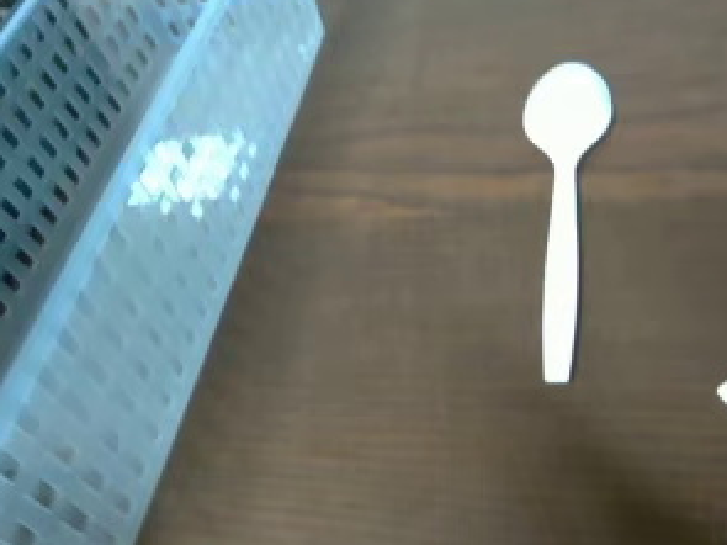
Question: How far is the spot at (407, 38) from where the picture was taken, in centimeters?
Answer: 41.8

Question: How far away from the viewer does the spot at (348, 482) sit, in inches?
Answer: 10.7

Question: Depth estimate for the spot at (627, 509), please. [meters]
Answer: 0.241

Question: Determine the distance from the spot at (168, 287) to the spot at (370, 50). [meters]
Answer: 0.196

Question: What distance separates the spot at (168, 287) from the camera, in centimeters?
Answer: 28.4

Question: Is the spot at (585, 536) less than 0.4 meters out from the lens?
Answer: Yes

